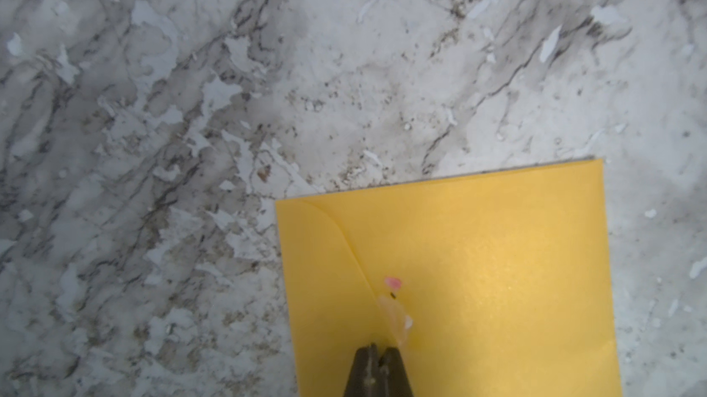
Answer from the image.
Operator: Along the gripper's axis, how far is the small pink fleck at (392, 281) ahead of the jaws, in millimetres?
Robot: 10
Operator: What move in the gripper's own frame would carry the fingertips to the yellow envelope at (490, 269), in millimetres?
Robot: right: 39, then up: 26, then forward: 11
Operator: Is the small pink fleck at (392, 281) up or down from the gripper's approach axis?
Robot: up
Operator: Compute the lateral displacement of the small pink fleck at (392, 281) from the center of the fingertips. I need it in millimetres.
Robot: right: 7
